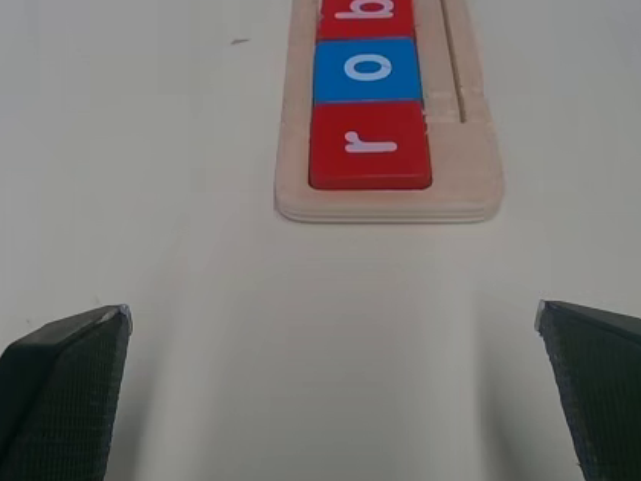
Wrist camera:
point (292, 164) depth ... 17 cm
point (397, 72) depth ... 19 cm
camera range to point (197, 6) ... 23 cm
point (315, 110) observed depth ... 18 cm
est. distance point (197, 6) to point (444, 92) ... 11 cm
